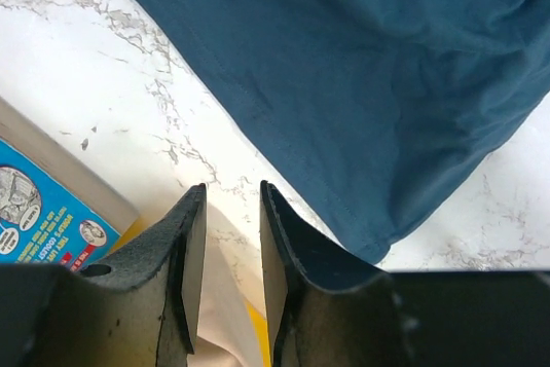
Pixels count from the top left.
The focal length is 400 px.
the blue cloth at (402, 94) left-right offset from the jaws ... 9.8 cm right
the blue cloth along-axis offset from the jaw tips ... 8.8 cm
